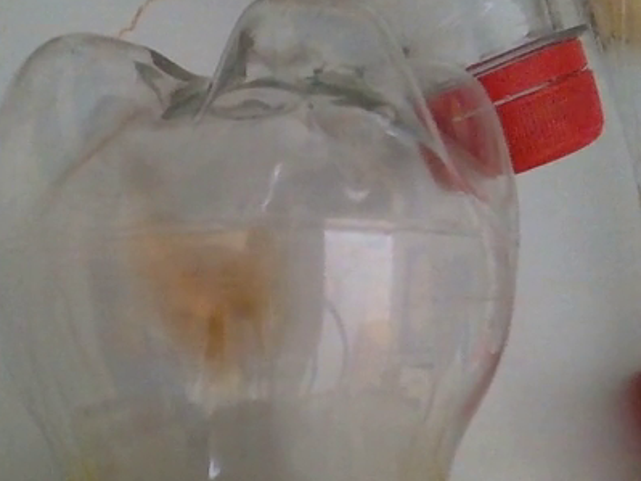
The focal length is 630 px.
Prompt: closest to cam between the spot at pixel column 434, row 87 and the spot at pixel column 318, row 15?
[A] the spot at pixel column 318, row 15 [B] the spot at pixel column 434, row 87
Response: B

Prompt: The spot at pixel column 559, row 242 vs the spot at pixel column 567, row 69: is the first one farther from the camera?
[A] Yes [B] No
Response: A

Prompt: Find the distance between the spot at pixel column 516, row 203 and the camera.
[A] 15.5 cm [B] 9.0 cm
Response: A

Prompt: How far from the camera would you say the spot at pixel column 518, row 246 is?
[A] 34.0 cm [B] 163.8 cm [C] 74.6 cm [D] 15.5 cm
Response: D

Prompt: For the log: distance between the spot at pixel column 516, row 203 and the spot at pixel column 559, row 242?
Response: 1.6 cm

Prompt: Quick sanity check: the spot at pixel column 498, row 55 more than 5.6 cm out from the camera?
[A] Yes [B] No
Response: A

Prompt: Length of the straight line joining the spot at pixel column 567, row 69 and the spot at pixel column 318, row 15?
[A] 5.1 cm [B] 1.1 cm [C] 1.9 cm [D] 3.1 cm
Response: A

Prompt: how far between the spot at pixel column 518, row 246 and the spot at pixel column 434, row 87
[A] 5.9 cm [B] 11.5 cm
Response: A

